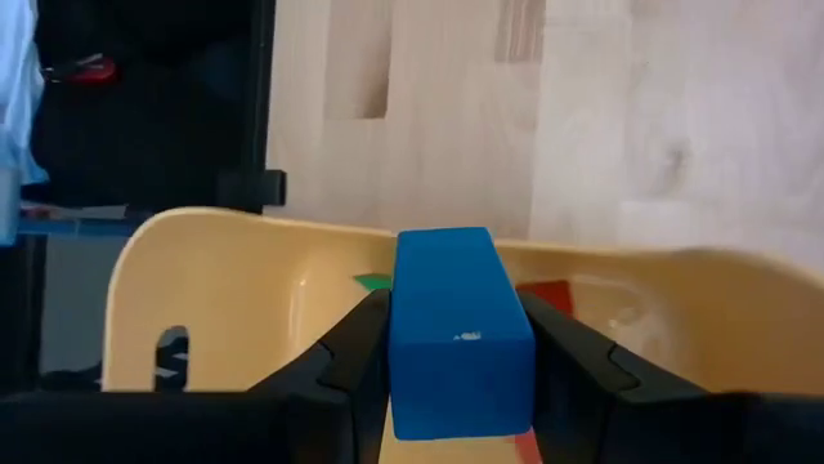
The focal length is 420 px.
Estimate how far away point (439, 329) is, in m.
0.083
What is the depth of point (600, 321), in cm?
22.7
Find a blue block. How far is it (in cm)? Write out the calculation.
Pixel: (458, 321)
Endpoints: (390, 333), (532, 333)
Size in pixels = 532 - 390 = 142 px
Actual size ≈ 2.8 cm
Depth = focal length × actual size / size in pixels = 420 × 2.8 / 142 = 8.3 cm
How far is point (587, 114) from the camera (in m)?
0.230
